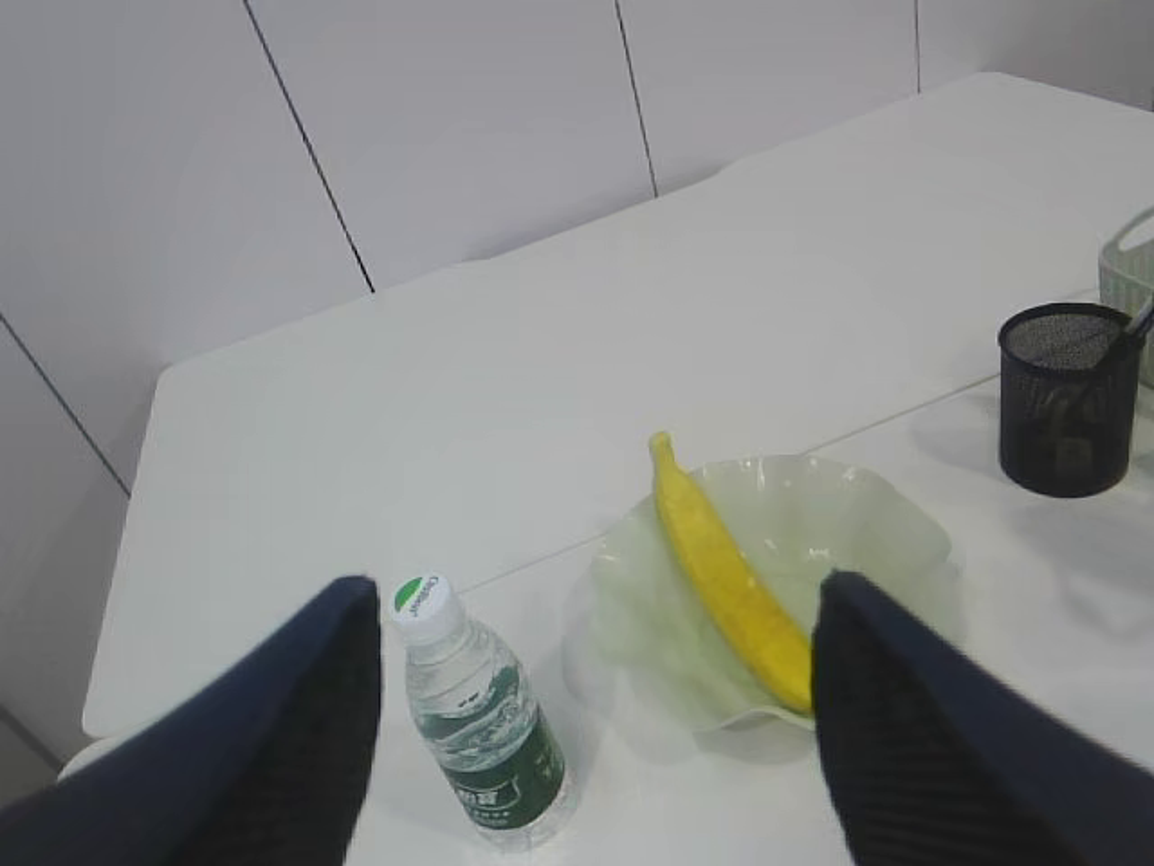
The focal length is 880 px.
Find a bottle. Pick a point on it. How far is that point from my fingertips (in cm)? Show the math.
Where the fingertips would meet: pixel (595, 639), depth: about 12.0 cm
Bottle: pixel (482, 726), depth: about 42.7 cm
Ahead = object depth - fingertip depth = 42.7 - 12.0 = 30.7 cm
Right of the fingertips: about -4.9 cm
Down from the fingertips: about 12.2 cm
Straight-line distance = sqrt(ahead^2 + right^2 + down^2) = sqrt(30.7^2 + (-4.9)^2 + 12.2^2) = 33.4 cm
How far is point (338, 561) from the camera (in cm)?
72.4
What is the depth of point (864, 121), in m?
1.19
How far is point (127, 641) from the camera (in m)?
0.71
